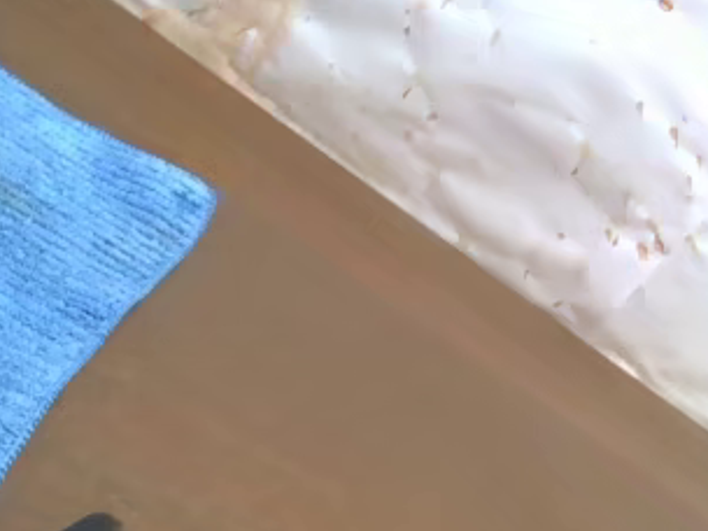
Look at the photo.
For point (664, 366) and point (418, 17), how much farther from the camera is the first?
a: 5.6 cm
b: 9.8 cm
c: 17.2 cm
b
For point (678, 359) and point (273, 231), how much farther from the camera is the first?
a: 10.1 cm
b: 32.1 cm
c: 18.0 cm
c
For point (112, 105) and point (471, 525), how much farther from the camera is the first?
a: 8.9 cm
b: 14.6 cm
a
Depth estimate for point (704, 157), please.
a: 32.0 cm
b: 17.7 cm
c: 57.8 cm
c
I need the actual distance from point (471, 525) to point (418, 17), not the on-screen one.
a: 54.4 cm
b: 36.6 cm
b
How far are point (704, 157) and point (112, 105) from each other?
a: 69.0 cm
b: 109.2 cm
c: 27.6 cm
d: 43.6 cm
d
